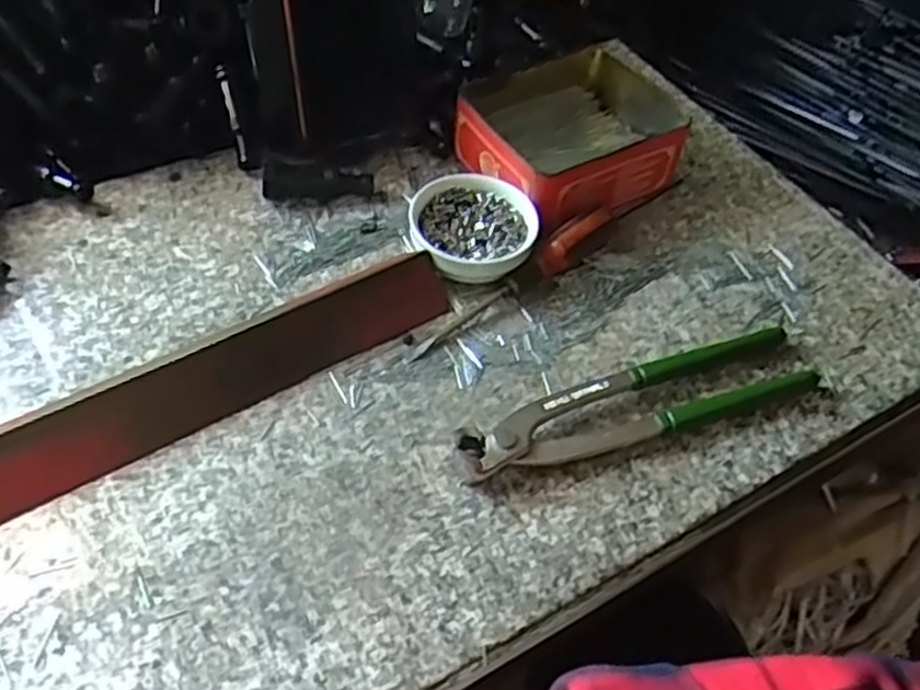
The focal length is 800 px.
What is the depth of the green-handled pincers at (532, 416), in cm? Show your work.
Opposite edges: (464, 476), (815, 371)
Real span ≈ 18.5 cm
Span in pixels = √((815 − 464)² + (476 − 371)²) = 366 px
Distance from the camera = focal length × real span ÷ span in pixels = 800 × 18.5 ÷ 366 = 40.4 cm
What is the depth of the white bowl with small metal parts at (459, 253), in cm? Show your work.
Opposite edges: (409, 228), (539, 228)
Real span ≈ 7.5 cm
Span in pixels = 539 − 409 = 130 px
Distance from the camera = focal length × real span ÷ span in pixels = 800 × 7.5 ÷ 130 = 46.2 cm
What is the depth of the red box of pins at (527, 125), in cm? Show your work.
Opposite edges: (465, 167), (675, 103)
Real span ≈ 13.9 cm
Span in pixels = √((675 − 465)² + (167 − 103)²) = 220 px
Distance from the camera = focal length × real span ÷ span in pixels = 800 × 13.9 ÷ 220 = 50.5 cm
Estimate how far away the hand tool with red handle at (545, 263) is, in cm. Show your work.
Opposite edges: (411, 363), (601, 209)
Real span ≈ 13.6 cm
Span in pixels = √((601 − 411)² + (363 − 209)²) = 245 px
Distance from the camera = focal length × real span ÷ span in pixels = 800 × 13.6 ÷ 245 = 44.4 cm
